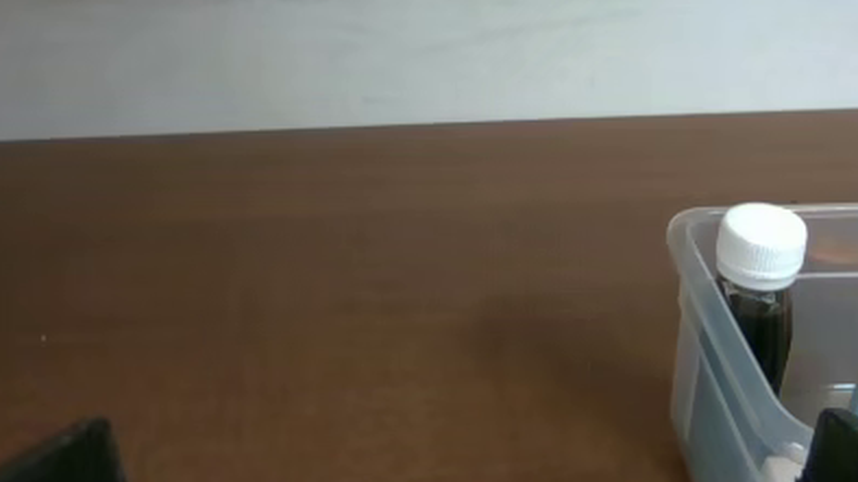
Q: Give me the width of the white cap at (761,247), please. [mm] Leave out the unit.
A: 29
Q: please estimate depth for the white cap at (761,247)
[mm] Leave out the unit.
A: 251
